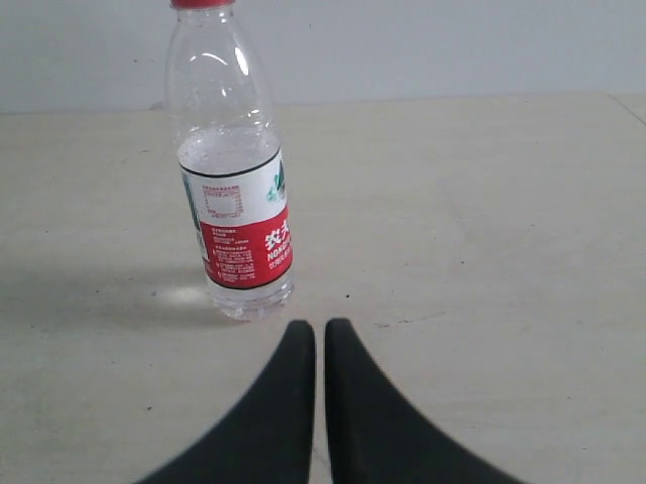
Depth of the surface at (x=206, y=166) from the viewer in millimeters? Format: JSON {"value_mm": 280}
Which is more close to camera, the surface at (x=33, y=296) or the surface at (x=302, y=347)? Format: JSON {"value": "surface at (x=302, y=347)"}
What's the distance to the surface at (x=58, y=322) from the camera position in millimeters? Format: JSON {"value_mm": 366}
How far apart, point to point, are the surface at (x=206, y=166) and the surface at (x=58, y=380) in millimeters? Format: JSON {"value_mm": 176}
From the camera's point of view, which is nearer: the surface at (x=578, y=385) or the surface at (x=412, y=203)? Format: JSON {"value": "surface at (x=578, y=385)"}
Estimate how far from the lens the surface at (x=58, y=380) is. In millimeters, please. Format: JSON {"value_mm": 324}
